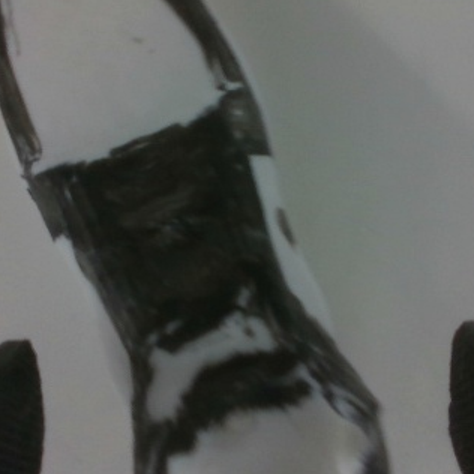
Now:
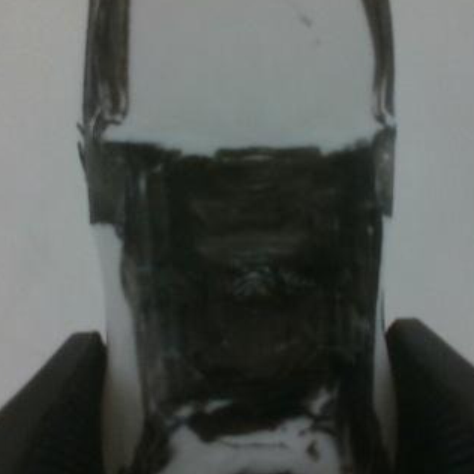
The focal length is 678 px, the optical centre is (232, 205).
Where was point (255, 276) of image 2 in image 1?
moved
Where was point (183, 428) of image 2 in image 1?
moved
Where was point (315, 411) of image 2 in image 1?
moved
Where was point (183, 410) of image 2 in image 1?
moved
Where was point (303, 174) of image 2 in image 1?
moved
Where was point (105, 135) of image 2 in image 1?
moved
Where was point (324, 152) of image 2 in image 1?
moved
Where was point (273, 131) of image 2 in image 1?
moved
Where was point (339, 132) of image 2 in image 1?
moved
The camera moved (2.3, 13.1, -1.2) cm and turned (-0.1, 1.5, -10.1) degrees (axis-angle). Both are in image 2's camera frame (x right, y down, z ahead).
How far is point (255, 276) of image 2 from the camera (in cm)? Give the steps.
Same point in image 1: it moved, so can't triangulate
Estimated depth ≈ 8.9 cm
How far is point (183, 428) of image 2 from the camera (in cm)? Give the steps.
Same point in image 1: it moved, so can't triangulate
Estimated depth ≈ 8.8 cm
